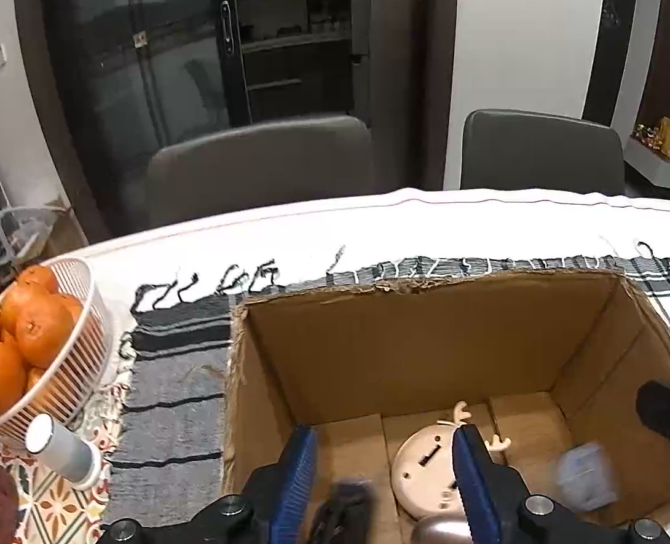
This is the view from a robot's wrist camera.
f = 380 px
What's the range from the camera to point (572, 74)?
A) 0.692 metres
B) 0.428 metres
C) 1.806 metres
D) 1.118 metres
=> D) 1.118 metres
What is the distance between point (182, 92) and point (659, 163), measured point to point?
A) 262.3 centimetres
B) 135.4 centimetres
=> A) 262.3 centimetres
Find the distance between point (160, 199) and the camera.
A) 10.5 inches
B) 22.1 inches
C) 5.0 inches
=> B) 22.1 inches
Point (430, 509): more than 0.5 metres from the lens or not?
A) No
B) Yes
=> A) No
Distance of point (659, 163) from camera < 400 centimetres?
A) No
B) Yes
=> B) Yes
